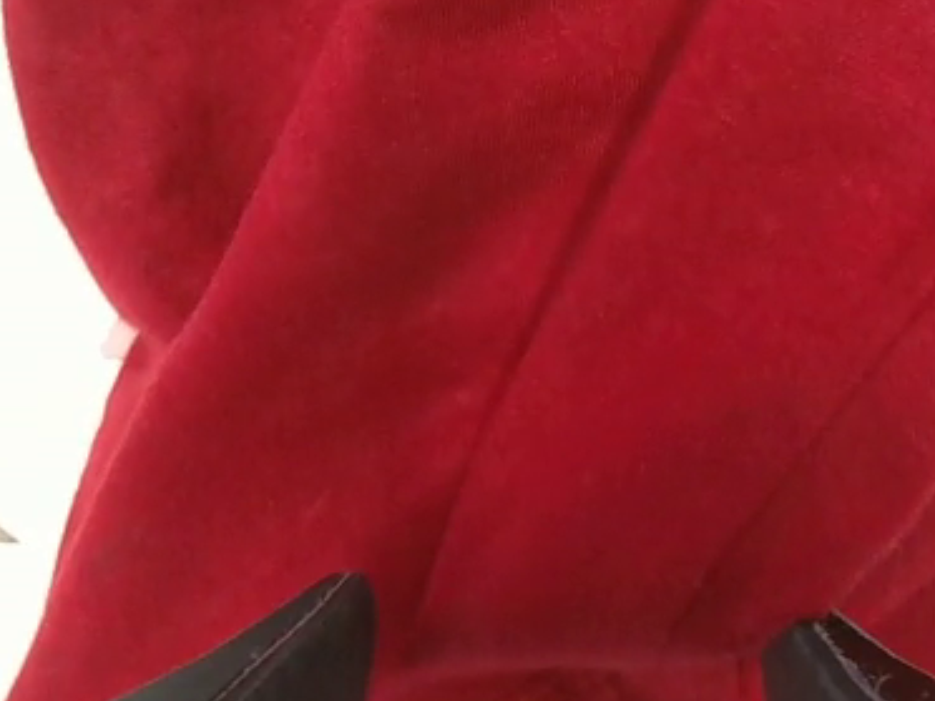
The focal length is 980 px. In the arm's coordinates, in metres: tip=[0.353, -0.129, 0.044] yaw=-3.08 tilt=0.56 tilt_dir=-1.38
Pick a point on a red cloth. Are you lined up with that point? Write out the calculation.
Red cloth: pixel (591, 212)
Spot straight below the gripper: (569, 573)
Offset right in the image ≈ 0.003 m
Offset up in the image ≈ 0.056 m
Image right, in the arm's axes = (cos(yaw), sin(yaw)) = (cos(-3.08), sin(-3.08)) = (-0.998, -0.062)
Image up, in the arm's axes = (-sin(yaw), cos(yaw)) = (0.062, -0.998)
Move = offset right × image right + offset up × image up = 0.003 × (-0.998, -0.062) + 0.056 × (0.062, -0.998) = (0.000, -0.056) m
Goal = tip + move = (0.353, -0.129) + (0.000, -0.056) = (0.353, -0.185) m
Length of the move = √(0.000² + (-0.056)²) = 0.056 m
Lined up (within 0.02 m)? 0.056 ≥ 0.02, so no
